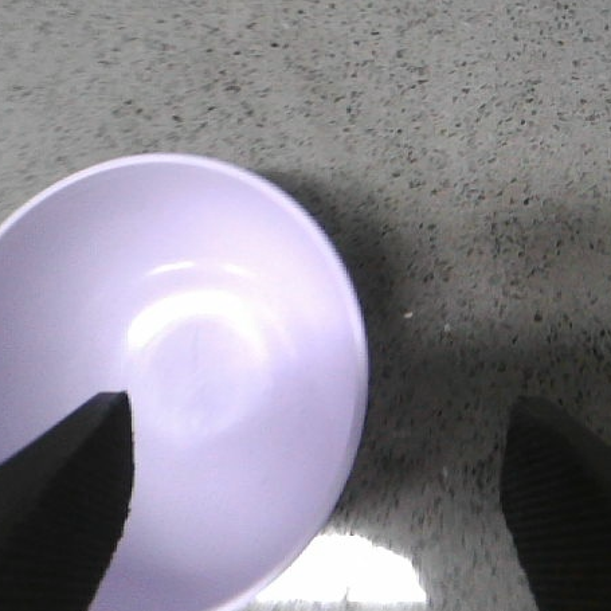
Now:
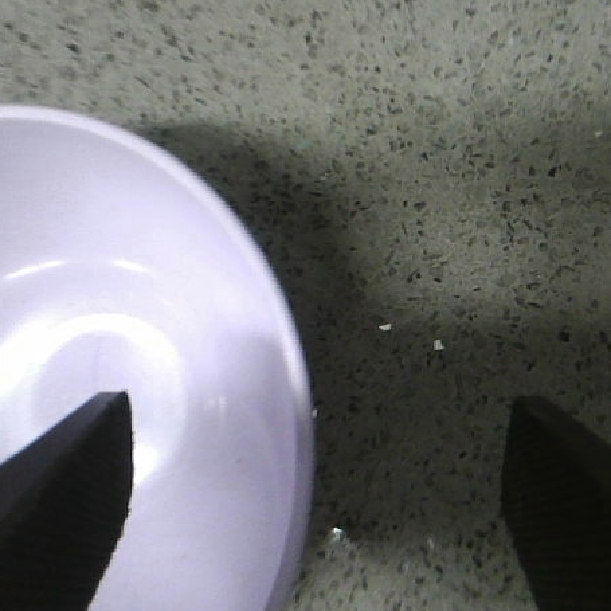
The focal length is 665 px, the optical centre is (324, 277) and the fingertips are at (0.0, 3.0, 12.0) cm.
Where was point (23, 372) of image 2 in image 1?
[145, 341]
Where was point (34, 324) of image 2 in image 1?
[156, 308]
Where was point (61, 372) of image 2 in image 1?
[172, 342]
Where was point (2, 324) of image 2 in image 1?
[132, 308]
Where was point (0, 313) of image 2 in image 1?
[132, 300]
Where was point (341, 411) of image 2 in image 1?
[377, 377]
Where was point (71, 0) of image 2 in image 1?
[175, 84]
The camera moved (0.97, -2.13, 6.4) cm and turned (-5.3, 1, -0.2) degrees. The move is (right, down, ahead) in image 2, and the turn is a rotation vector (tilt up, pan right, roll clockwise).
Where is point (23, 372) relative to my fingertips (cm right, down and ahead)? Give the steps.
In image 1: (145, 341)
Lens distortion: small
Corrected for the turn = (145, 341) rotated by (5.3, -1, 0.2) degrees = (133, 279)
Parallax in x = 133 − 23 = 110 px
Pixels from centre = 133 − 324 = -191 px
Depth = (focal length × move right − pixels from centre × move ahead) / parallax = (665 × 0.97 − (-191) × 6.4) / 110 = (645.05 − (-1222.4)) / 110 = 1867.45 / 110 = 17.0 cm
Right of the camera = (x − centre x) × depth / focal length = (23 − 324) × 17.0 / 665 = -7.7 cm
Down from the camera = (y − centre y) × depth / focal length = (372 − 277) × 17.0 / 665 = 2.4 cm
From the fingertips = (right, down, depth) − fingertips = (-7.7, 2.4, 17.0) − (0.0, 3.0, 12.0) = (-7.7, -0.6, 5.0) cm
Between the fingers? no
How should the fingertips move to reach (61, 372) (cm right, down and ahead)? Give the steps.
In image 1: (172, 342)
Lens distortion: small
Corrected for the turn = (172, 342) rotated by (5.3, -1, 0.2) degrees = (160, 280)
Parallax in x = 160 − 61 = 99 px
Pixels from centre = 160 − 324 = -164 px
Depth = (focal length × move right − pixels from centre × move ahead) / parallax = (665 × 0.97 − (-164) × 6.4) / 99 = (645.05 − (-1049.6)) / 99 = 1694.65 / 99 = 17.1 cm
Right of the camera = (x − centre x) × depth / focal length = (61 − 324) × 17.1 / 665 = -6.8 cm
Down from the camera = (y − centre y) × depth / focal length = (372 − 277) × 17.1 / 665 = 2.4 cm
From the fingertips = (right, down, depth) − fingertips = (-6.8, 2.4, 17.1) − (0.0, 3.0, 12.0) = (-6.8, -0.6, 5.1) cm
Between the fingers? no
